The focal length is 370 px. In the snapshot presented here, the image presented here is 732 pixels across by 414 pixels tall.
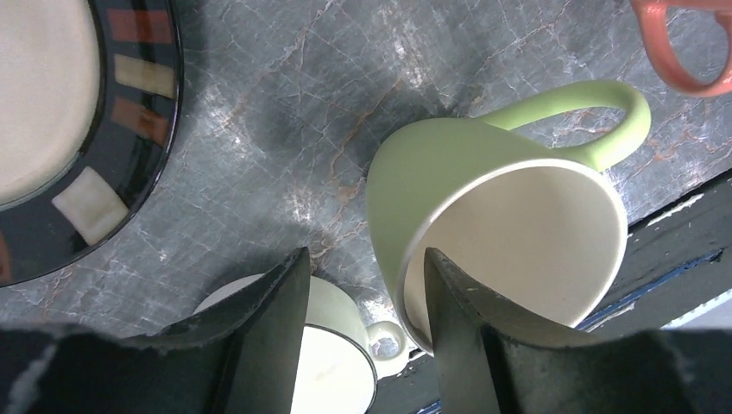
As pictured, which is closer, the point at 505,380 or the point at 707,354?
the point at 707,354

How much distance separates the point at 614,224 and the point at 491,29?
0.381 ft

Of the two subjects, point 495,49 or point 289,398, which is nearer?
point 289,398

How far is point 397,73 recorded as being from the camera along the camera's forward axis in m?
0.186

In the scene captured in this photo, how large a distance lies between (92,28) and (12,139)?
6.1 centimetres

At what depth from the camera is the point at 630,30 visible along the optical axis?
200 millimetres

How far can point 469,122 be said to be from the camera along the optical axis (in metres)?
0.148

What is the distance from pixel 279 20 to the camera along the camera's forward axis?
0.545 ft

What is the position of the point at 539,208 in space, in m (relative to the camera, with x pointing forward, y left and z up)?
(0.154, -0.069, 0.000)

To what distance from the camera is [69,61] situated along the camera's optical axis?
0.147 metres

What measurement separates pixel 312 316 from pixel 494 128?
0.119 m

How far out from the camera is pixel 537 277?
154mm

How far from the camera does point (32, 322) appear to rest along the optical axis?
0.205 meters

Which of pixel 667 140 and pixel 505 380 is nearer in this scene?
pixel 505 380

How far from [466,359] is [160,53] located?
0.495ft

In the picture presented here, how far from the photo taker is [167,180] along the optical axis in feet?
0.613

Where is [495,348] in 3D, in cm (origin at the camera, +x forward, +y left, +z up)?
(6.8, -2.3, -2.6)

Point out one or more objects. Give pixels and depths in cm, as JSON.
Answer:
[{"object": "light-green mug", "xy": [450, 172], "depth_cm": 11.2}]
